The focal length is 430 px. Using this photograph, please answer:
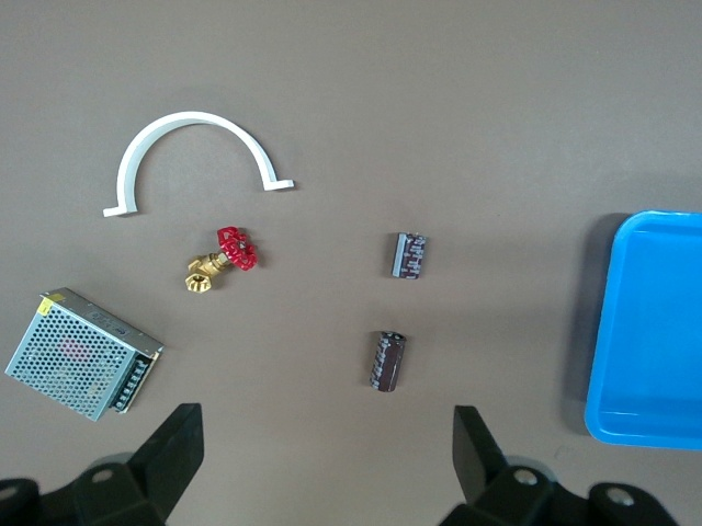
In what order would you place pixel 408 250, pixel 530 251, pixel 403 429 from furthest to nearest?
pixel 403 429 > pixel 530 251 > pixel 408 250

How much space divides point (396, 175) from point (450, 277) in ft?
0.422

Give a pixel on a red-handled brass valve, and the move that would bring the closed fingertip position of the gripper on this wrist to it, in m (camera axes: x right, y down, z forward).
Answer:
[222, 260], offset (-0.128, -0.070, 0.280)

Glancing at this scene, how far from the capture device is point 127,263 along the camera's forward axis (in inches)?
18.68

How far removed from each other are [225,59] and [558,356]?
0.497m

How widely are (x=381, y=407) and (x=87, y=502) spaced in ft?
1.419

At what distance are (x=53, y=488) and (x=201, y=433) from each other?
1.708ft

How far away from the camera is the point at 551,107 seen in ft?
1.486

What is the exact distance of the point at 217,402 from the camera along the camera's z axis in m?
0.500

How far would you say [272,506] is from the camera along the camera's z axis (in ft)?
1.708

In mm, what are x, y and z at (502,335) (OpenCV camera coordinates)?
(171, 79, 490)

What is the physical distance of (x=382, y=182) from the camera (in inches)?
18.24

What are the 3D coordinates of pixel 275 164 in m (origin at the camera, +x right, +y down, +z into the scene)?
(-0.085, -0.111, 0.459)

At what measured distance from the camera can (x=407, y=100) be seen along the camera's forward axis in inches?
17.75

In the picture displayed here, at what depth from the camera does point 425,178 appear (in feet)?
1.519

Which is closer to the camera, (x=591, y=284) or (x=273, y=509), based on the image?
(x=591, y=284)

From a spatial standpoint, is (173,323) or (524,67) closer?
(524,67)

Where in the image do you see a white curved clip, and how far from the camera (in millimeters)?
(197, 118), 434 millimeters

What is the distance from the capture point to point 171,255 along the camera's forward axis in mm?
473
